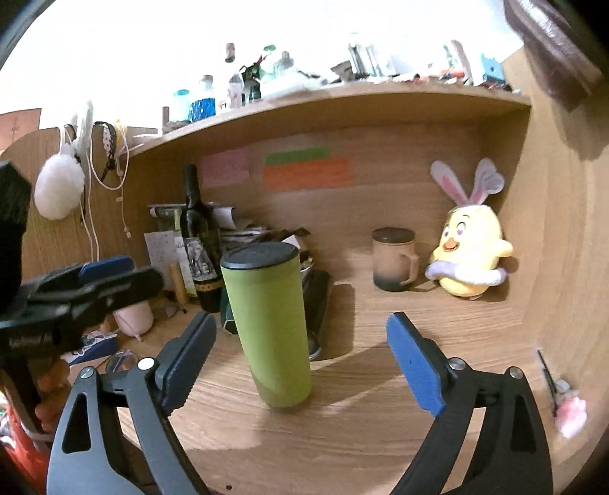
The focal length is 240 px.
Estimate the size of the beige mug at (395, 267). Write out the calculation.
True size: about 13.5 cm
Edges: (394, 226), (396, 292)
Size in pixels = sqrt((396 - 394)^2 + (292 - 226)^2) = 66 px
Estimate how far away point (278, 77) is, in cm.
36.1
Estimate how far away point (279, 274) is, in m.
0.173
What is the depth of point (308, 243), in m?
0.570
